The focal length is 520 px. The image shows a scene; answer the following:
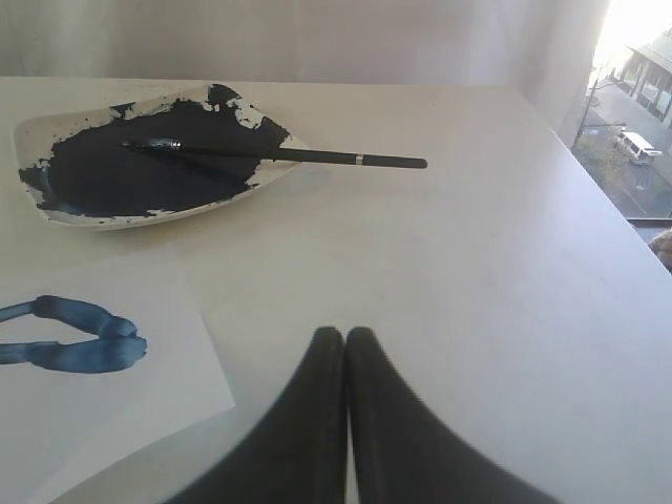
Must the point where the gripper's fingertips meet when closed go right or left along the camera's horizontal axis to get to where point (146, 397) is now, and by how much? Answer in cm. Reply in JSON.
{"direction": "left", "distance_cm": 11.0}

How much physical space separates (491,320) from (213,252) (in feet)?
0.706

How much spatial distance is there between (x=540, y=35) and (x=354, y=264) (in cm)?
55.0

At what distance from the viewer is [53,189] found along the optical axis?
46.7 centimetres

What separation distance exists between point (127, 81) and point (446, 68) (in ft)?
1.518

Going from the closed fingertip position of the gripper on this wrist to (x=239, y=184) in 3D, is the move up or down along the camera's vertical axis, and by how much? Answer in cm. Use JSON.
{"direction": "up", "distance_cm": 7.5}

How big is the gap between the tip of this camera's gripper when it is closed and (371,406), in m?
0.038

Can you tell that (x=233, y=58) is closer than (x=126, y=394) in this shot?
No

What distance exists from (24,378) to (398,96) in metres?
0.546

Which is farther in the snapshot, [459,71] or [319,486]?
[459,71]

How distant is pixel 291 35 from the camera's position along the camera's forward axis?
2.511ft

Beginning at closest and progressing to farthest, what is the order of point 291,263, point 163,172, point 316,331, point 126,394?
point 126,394 < point 316,331 < point 291,263 < point 163,172

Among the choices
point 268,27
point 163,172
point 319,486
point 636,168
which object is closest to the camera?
point 319,486

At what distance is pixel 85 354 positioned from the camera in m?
0.323

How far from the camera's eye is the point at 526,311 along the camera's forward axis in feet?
1.205

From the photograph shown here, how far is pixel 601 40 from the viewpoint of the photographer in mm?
758

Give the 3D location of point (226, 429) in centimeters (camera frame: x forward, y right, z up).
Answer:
(28.3, -5.9, -10.9)

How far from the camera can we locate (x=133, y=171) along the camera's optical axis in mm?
499

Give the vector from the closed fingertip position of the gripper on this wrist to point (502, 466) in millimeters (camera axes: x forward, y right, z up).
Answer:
(152, 86, -90)

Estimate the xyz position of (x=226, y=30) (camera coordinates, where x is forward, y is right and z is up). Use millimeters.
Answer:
(764, -160, 292)

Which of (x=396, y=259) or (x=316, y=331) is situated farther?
(x=396, y=259)

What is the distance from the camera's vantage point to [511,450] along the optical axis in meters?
0.279

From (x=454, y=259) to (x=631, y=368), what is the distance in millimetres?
139

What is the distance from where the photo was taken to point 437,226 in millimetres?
450

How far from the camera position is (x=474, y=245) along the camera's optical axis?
42.9cm

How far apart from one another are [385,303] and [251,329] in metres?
0.096

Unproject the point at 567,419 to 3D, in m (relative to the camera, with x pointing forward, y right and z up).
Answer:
(0.296, 0.132, -0.108)
